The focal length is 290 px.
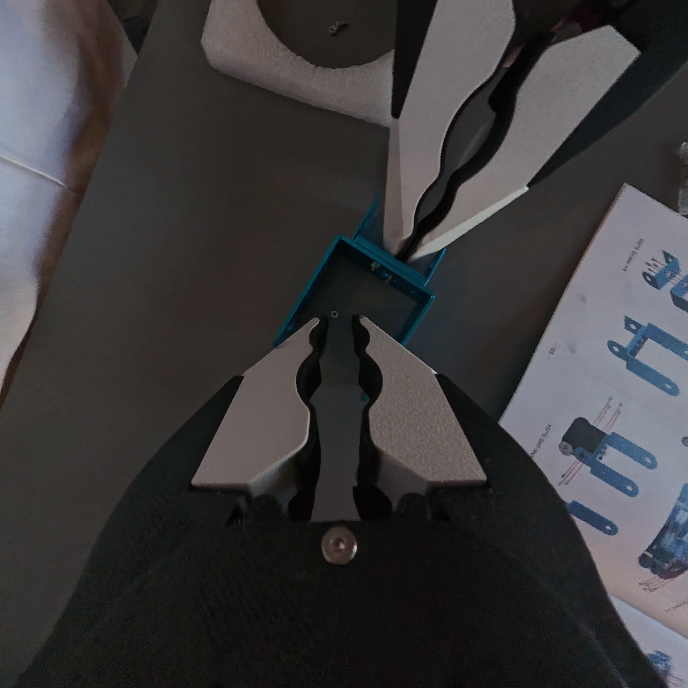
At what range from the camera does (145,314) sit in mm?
163

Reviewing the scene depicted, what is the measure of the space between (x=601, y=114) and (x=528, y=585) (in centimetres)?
13.6

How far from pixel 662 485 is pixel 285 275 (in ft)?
0.77

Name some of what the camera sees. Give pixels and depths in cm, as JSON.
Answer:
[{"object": "desk", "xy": [208, 230], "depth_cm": 16.2}, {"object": "loose screw", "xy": [337, 27], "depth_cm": 16.0}, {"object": "small screw", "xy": [335, 314], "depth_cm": 16.4}, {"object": "teal U-bracket", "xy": [391, 267], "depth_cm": 13.9}]

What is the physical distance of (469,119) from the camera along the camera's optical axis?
16.2cm

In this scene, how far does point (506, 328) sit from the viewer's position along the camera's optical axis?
0.540ft

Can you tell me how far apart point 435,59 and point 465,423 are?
11.4 centimetres

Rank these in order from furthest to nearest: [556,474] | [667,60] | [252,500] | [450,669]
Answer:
1. [556,474]
2. [667,60]
3. [252,500]
4. [450,669]

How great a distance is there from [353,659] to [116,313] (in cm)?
18.9

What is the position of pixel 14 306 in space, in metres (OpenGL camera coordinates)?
(-0.179, 0.020, -0.157)

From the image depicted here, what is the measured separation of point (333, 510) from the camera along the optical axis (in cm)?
16.6

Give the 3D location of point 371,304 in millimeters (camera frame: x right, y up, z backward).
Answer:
(15, 22, -164)

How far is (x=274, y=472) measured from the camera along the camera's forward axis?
66 mm

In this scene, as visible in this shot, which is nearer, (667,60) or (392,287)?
(667,60)

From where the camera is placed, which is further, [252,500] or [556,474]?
[556,474]

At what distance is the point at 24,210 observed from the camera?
153mm

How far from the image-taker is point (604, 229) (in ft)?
0.54

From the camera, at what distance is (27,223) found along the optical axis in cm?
15.5
